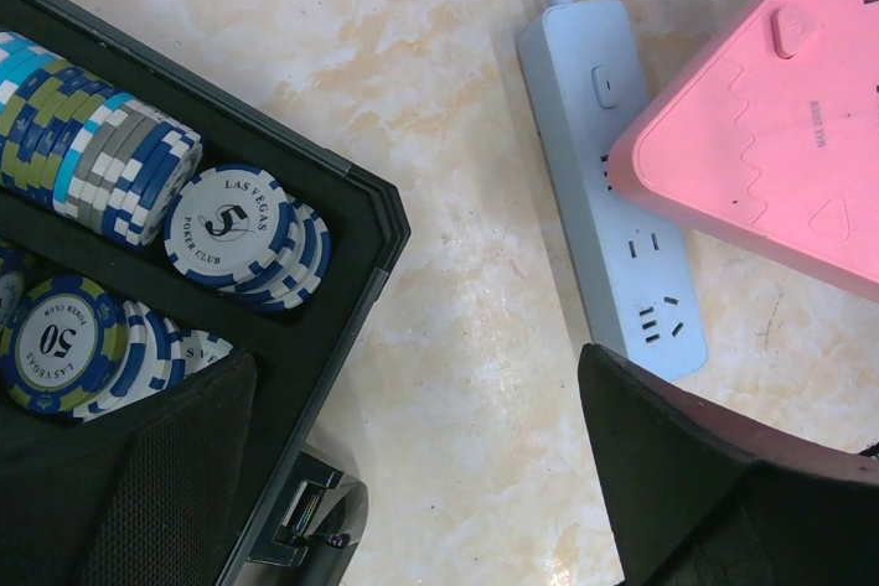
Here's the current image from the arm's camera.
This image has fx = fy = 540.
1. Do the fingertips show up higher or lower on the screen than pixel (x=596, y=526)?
Higher.
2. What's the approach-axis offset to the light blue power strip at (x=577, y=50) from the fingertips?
About 14.1 cm.
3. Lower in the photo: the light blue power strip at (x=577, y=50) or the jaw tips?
The jaw tips.
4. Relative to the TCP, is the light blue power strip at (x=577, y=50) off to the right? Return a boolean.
True
